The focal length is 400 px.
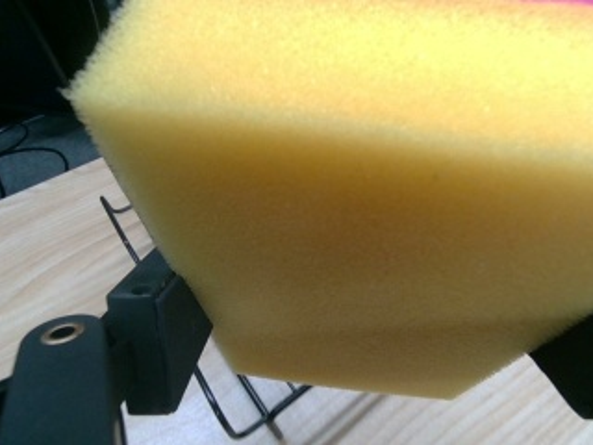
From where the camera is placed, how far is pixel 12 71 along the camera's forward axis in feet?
4.930

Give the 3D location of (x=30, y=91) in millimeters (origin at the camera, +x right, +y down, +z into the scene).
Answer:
(-987, -486, 1545)

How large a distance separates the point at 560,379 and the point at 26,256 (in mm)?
367

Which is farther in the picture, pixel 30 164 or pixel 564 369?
pixel 30 164

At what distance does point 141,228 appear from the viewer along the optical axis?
0.337m

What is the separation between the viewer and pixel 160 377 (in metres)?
0.073

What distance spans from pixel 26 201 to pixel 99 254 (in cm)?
11.0

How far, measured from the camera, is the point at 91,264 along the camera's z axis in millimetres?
319

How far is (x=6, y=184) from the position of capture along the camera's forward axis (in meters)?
1.450

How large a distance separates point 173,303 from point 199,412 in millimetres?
194

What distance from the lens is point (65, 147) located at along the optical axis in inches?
61.40

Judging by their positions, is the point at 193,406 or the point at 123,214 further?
the point at 123,214

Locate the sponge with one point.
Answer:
(390, 214)

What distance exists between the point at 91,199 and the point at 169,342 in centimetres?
33.7

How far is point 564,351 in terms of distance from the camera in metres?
0.075

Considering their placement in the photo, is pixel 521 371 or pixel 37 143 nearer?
pixel 521 371

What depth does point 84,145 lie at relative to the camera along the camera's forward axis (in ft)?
5.126

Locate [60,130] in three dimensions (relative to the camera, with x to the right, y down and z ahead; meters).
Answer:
(-0.930, -0.362, 1.633)
